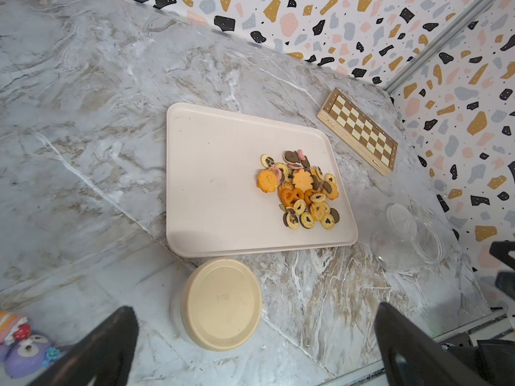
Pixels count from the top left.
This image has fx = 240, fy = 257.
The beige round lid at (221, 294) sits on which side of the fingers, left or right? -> Left.
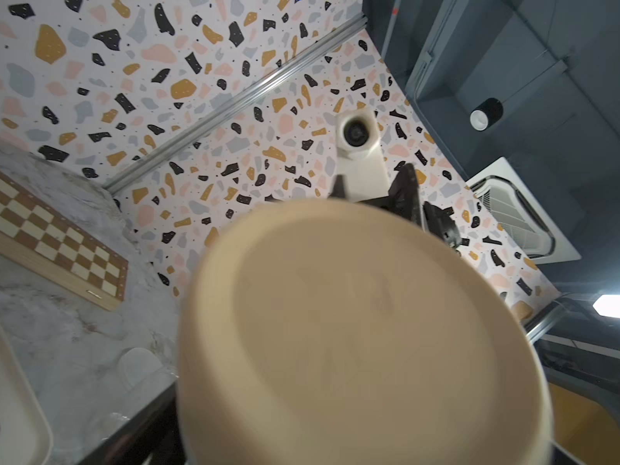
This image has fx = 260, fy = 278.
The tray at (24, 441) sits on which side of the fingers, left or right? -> Left.
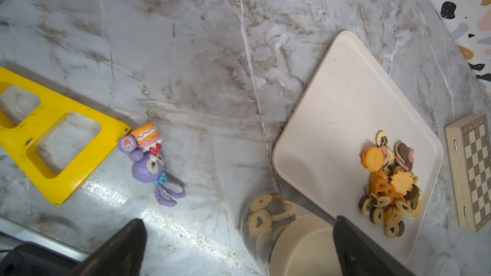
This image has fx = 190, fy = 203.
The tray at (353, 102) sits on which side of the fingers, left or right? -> Right.
